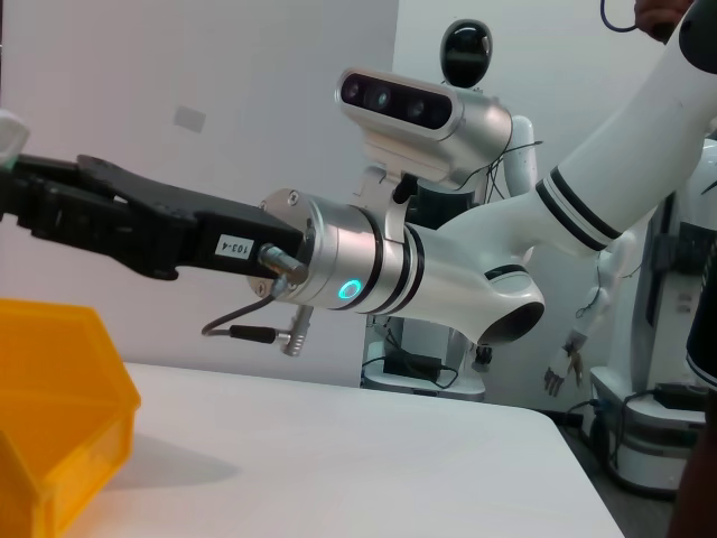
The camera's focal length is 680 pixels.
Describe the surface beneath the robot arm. A smooth white tabletop
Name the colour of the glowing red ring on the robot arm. The ring is cyan, not red.
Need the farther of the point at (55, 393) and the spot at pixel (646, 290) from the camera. spot at pixel (646, 290)
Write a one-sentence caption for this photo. A robot arm with a camera mounted on it and a black gripper reaches over a table, with other robots in the background.
